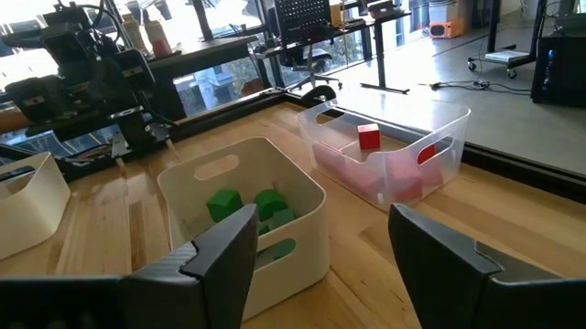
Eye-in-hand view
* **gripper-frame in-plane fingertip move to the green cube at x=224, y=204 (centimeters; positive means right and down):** (-10.1, 11.4)
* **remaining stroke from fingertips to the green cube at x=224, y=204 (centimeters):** 22.3
